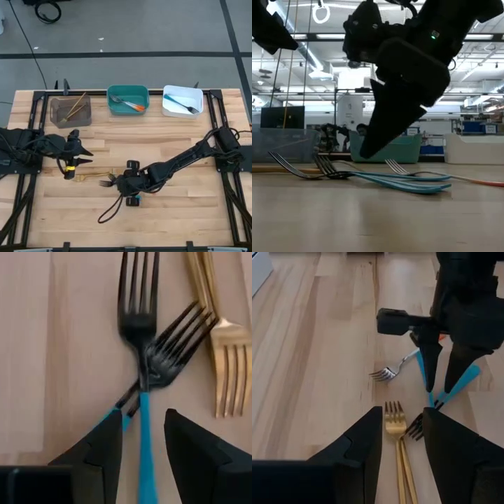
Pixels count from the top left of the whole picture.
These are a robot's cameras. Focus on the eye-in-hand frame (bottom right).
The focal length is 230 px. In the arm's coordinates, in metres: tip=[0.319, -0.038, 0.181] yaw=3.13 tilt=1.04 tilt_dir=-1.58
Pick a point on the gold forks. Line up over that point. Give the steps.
Gold forks: pixel (394, 420)
Going straight down, the gripper lands at: (393, 502)
Offset right in the image: about 0.002 m
Offset up in the image: about 0.092 m
Image right, in the arm's axes = (cos(yaw), sin(yaw)) = (cos(3.13), sin(3.13)) = (-1.000, 0.012)
Image up, in the arm's axes = (-sin(yaw), cos(yaw)) = (-0.012, -1.000)
Move = offset right * image right + offset up * image up = 0.002 * (-1.000, 0.012) + 0.092 * (-0.012, -1.000) = (-0.003, -0.092) m
Goal = tip + move = (0.319, -0.038) + (-0.003, -0.092) = (0.316, -0.130) m
Distance to move = sqrt((-0.003)^2 + (-0.092)^2) = 0.092 m
Already lined up (within 0.02 m)? 0.092 >= 0.02, so no
